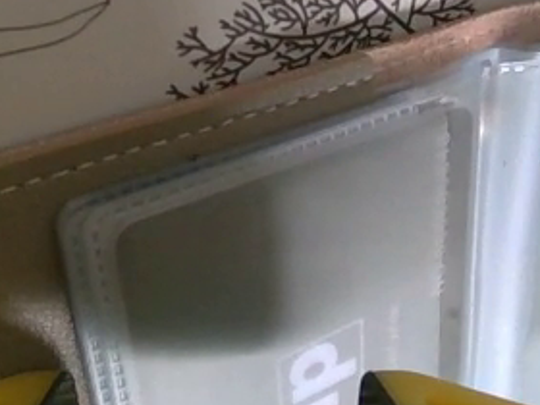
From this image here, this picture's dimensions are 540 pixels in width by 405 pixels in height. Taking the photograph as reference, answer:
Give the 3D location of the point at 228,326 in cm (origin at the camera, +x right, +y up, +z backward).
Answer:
(-0.6, -1.6, -10.0)

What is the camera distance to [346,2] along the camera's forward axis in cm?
9.8

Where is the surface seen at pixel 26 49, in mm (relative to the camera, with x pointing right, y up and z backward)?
(-26, 16, -77)

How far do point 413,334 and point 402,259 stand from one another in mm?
15

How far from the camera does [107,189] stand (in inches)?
3.39

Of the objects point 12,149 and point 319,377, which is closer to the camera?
point 12,149

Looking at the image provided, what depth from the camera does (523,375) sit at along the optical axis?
0.482 feet

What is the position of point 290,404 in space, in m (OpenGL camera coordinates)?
(0.003, -0.029, -0.111)

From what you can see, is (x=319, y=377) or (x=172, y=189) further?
(x=319, y=377)

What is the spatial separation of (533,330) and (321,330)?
0.173 feet

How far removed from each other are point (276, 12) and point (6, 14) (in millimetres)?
34

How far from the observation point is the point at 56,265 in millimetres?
87

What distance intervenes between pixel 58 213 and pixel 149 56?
2.1 centimetres

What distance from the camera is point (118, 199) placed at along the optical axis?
0.086 meters

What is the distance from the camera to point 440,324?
0.124 meters

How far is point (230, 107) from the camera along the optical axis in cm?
9.2

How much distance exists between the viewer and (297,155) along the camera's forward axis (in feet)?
0.313

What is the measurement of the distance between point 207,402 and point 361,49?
5.2 centimetres

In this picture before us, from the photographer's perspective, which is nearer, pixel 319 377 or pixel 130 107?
pixel 130 107

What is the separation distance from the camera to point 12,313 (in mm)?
87

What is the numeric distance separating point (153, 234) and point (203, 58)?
0.072 feet
